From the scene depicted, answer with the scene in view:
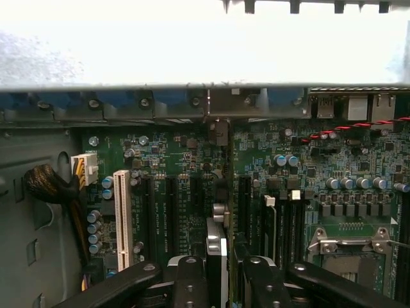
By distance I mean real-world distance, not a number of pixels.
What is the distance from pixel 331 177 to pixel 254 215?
0.242 ft

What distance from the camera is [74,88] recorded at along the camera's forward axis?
0.201 ft

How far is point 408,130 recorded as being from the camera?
0.697 ft

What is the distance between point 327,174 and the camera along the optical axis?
215 millimetres

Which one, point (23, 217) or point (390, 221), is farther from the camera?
point (390, 221)

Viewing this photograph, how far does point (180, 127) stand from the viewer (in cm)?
21.0

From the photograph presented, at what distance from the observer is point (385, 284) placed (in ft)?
0.741

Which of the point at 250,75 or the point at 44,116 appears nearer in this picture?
the point at 250,75

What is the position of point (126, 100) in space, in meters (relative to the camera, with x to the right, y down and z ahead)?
(-0.029, -0.021, 0.095)

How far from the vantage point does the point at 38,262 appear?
0.165m

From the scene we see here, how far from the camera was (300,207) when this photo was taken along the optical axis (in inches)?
8.46

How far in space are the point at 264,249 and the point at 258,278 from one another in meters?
0.134

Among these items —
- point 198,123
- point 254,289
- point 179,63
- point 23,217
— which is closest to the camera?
point 179,63

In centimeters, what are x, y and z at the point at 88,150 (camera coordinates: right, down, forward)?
(-9.7, -0.6, 21.1)

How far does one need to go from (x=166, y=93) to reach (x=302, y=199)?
6.16 inches

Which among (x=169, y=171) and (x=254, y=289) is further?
(x=169, y=171)

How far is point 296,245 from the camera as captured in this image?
0.721 feet

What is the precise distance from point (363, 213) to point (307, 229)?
4.9 cm

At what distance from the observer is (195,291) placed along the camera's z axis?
0.271 feet

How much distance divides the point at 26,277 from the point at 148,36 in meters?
0.169

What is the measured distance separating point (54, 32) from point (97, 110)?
4.5 cm

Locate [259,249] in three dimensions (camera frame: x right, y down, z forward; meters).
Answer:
(0.048, 0.080, 0.220)

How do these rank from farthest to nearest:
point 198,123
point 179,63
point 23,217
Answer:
1. point 198,123
2. point 23,217
3. point 179,63
